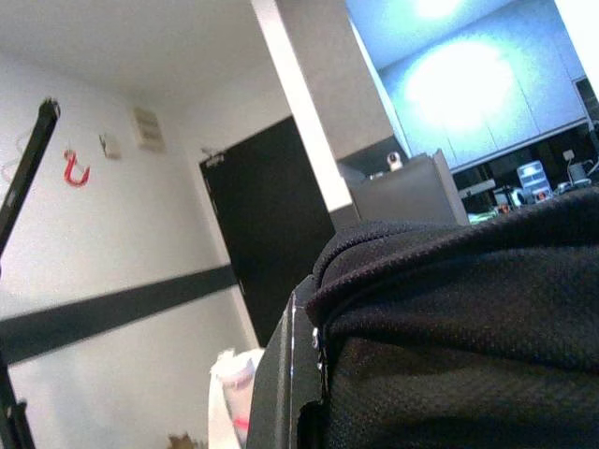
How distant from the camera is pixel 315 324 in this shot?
79 mm

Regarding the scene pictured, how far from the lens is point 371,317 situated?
2.70 inches

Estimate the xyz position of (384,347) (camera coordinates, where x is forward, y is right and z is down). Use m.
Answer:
(0.068, 0.014, 0.022)

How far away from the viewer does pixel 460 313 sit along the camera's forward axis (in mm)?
61

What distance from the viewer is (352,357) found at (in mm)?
70

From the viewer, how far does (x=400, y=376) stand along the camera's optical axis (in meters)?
0.064

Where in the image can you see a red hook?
(67, 174)

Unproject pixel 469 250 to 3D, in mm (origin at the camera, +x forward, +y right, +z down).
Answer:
(63, 27, 5)

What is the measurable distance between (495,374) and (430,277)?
0.057ft

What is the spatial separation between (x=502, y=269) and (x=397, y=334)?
0.066ft

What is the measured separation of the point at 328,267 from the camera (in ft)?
0.280

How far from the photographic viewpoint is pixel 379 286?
0.229ft

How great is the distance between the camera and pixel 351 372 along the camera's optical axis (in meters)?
0.069

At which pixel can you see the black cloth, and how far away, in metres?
(467, 327), 0.060 metres
